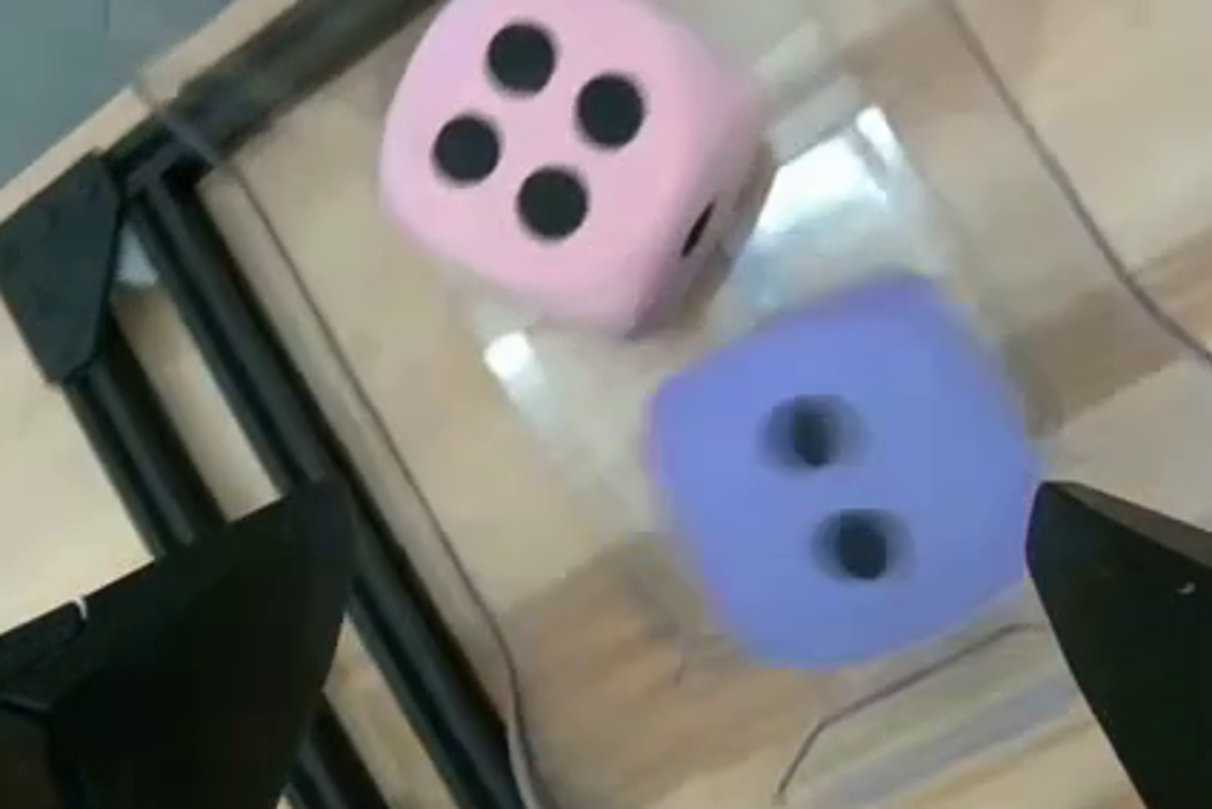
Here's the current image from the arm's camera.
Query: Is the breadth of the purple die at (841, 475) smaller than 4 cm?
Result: No
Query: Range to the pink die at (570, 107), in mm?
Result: Approximately 215 mm
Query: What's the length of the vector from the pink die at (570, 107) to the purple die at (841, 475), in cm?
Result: Approximately 10.5 cm
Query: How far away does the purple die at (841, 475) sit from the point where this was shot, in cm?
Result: Approximately 20.6 cm
